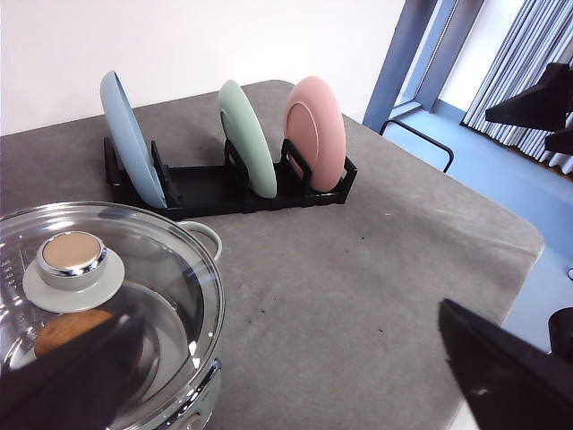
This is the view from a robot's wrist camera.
Operator: Of the point at (x=153, y=374) and the point at (x=112, y=122), which one is farther from the camera?
A: the point at (x=153, y=374) B: the point at (x=112, y=122)
Robot: B: the point at (x=112, y=122)
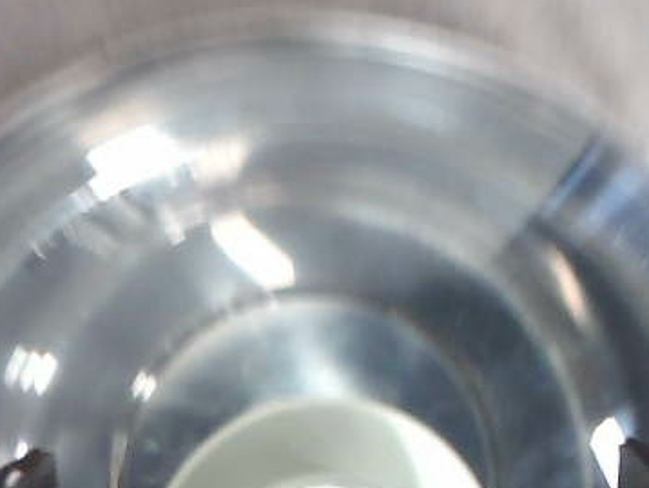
Operator: Of the point at (x=499, y=352) and the point at (x=590, y=218), which one is farther from the camera?
A: the point at (x=590, y=218) B: the point at (x=499, y=352)
Robot: B: the point at (x=499, y=352)
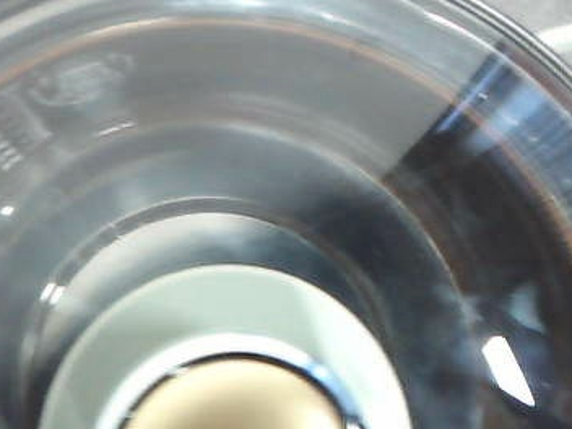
Operator: Of the point at (x=433, y=5) and the point at (x=491, y=277), which one is farther from the camera?
A: the point at (x=433, y=5) B: the point at (x=491, y=277)
Robot: B: the point at (x=491, y=277)
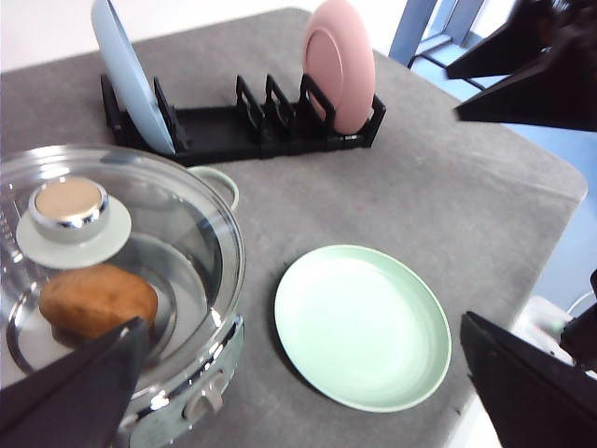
Operator: Of the point at (x=217, y=79) and the point at (x=531, y=239), which one is farther from the camera?
A: the point at (x=217, y=79) B: the point at (x=531, y=239)
Robot: A: the point at (x=217, y=79)
